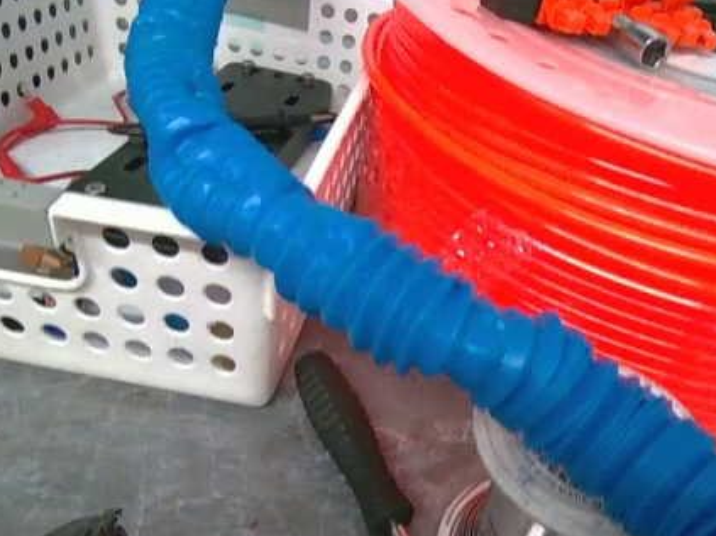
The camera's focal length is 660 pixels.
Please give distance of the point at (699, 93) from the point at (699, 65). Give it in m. Approx. 0.039 m.
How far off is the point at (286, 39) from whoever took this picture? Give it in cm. Approx. 43.6 cm.
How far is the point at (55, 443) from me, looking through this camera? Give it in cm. Approx. 21.9 cm.
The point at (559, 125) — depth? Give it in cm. Approx. 19.4 cm.
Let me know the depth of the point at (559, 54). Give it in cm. Approx. 22.8 cm.
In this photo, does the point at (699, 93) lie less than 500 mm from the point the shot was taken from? Yes.
